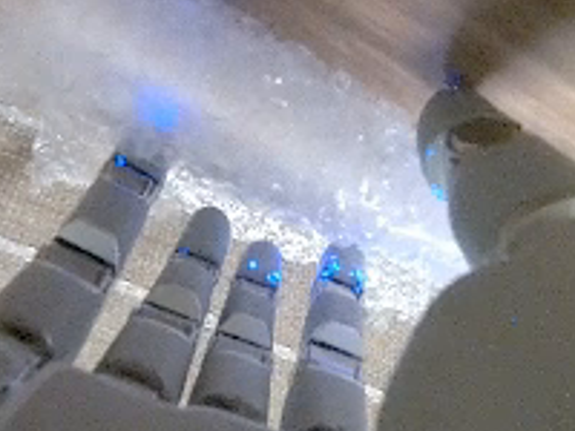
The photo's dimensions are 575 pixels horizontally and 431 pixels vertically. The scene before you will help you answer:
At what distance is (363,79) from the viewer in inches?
5.70

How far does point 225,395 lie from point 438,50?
0.073m

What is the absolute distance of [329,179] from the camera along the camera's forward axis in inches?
5.45

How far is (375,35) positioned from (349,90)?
0.012 m

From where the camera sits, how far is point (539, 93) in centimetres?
12.4

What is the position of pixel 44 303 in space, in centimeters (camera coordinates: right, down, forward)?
(-3.7, 1.2, 9.5)

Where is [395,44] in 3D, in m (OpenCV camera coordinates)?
(0.022, -0.032, 0.131)

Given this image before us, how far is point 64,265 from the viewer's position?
4.10 inches

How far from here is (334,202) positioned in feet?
0.456

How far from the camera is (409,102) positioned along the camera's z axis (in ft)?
0.460

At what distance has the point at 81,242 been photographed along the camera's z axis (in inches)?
4.30

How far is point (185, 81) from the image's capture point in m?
0.137

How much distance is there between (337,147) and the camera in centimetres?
13.7

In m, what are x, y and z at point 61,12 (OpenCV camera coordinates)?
(-0.048, -0.039, 0.137)
